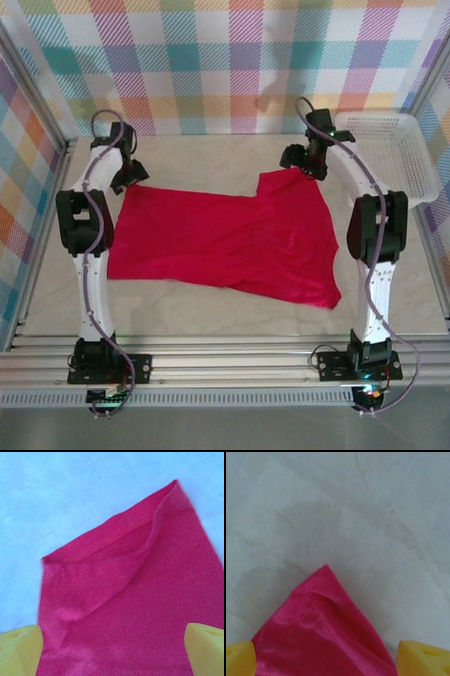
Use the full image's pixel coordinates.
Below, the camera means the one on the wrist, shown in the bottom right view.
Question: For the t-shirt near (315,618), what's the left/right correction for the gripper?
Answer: I'd say 0.5 cm to the left.

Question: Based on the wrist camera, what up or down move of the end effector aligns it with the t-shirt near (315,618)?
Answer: About 0.2 cm up.

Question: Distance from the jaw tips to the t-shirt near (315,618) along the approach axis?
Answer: Around 1.9 cm to go.

